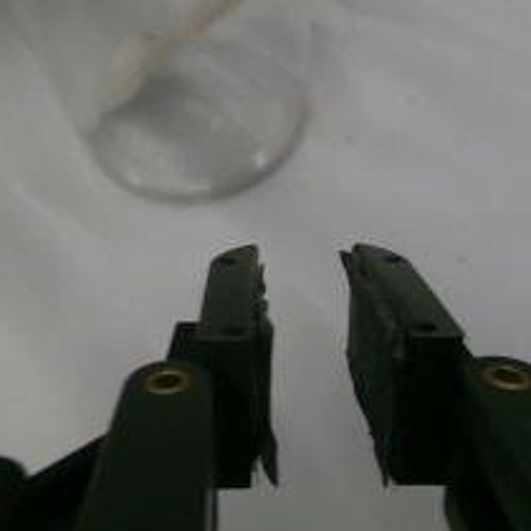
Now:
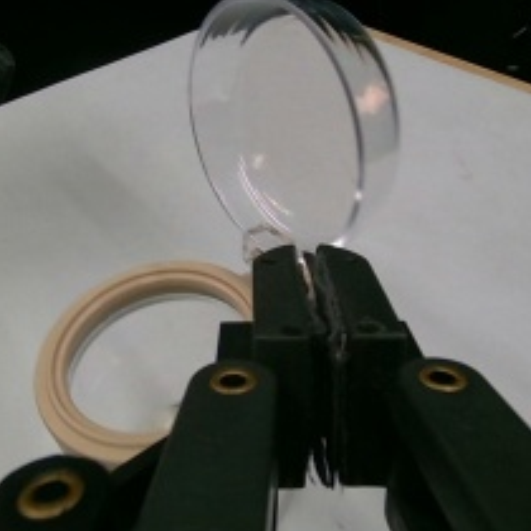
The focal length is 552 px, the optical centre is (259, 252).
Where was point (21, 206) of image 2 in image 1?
out of view
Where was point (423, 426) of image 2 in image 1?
on the gripper
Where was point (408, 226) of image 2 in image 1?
out of view
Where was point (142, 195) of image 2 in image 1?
out of view
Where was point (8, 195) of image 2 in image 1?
out of view
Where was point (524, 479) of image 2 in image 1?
on the gripper
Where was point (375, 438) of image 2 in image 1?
on the gripper
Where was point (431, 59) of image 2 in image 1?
out of view
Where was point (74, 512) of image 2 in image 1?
on the gripper
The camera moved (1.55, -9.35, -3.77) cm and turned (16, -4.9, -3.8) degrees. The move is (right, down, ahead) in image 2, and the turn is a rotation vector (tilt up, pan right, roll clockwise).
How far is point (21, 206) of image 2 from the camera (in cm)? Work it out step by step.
Same point in image 1: out of view, so can't triangulate
Depth by eye ≈ 39.3 cm
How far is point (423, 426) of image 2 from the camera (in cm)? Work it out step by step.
Same point in image 1: it moves with the camera, so can't triangulate
Depth by eye ≈ 5.9 cm
